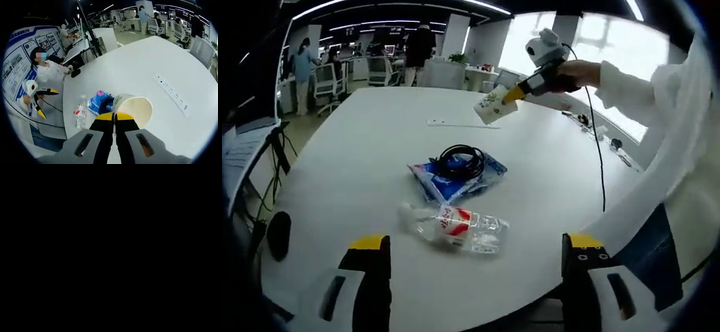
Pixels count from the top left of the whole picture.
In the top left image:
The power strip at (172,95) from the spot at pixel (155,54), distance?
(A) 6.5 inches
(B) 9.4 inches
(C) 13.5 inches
C
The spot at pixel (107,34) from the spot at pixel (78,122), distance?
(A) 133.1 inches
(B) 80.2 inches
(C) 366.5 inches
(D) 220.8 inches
B
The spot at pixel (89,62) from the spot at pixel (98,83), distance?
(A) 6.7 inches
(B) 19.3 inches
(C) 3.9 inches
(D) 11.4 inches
D
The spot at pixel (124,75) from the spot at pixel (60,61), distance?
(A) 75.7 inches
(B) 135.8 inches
A
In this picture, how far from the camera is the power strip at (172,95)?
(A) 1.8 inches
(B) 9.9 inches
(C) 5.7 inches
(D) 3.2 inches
B
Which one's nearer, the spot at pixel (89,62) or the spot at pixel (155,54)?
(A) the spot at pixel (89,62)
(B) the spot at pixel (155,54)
B
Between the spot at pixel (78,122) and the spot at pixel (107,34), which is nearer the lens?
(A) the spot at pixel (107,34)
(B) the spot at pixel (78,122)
B
